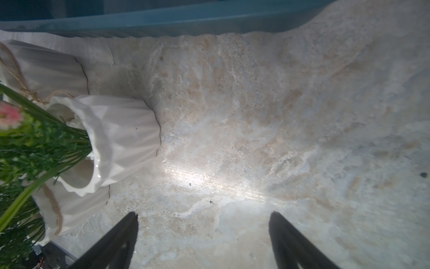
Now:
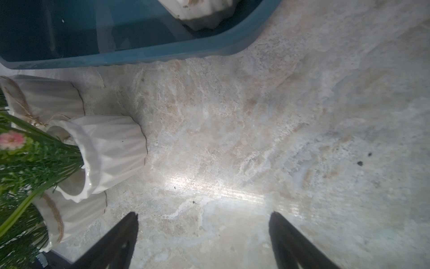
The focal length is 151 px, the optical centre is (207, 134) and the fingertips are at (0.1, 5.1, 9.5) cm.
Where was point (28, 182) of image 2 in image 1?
[23, 171]
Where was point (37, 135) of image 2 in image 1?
[36, 113]
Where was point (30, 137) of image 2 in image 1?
[29, 114]
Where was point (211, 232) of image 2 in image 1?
[229, 235]
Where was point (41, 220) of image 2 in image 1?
[37, 211]
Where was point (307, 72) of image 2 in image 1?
[374, 61]
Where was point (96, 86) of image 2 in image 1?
[103, 63]
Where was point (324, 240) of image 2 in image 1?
[362, 256]
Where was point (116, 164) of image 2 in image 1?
[128, 155]
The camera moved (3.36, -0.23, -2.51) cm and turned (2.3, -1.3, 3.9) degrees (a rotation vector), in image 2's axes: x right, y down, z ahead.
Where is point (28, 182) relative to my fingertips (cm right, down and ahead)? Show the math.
In image 1: (23, 171)
Lens distortion: small
With the camera's turn undone = (23, 171) rotated by (-2.3, 1.3, -3.9) degrees = (32, 189)
Disparity in y = 189 - 182 = 7 px, too small to triangulate
Depth by eye ~ 13.3 cm
Right of the camera ~ -15.8 cm
Down from the camera ~ 3.9 cm
Offset = (right, down, depth) - fingertips = (-15.8, 3.9, 13.3) - (0.1, 5.1, 9.5) = (-15.9, -1.2, 3.8) cm
Between the fingers? no
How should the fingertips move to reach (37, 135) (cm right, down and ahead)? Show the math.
In image 1: (36, 113)
Lens distortion: small
With the camera's turn undone = (36, 113) rotated by (-2.3, 1.3, -3.9) degrees = (43, 131)
Disparity in x = 43 - 37 = 6 px, too small to triangulate
Depth by eye ~ 14.4 cm
Right of the camera = (x - centre x) * depth / focal length = (37 - 207) * 14.4 / 151 = -16.2 cm
Down from the camera = (y - centre y) * depth / focal length = (135 - 134) * 14.4 / 151 = 0.1 cm
Offset = (right, down, depth) - fingertips = (-16.2, 0.1, 14.4) - (0.1, 5.1, 9.5) = (-16.3, -5.0, 4.9) cm
Between the fingers? no
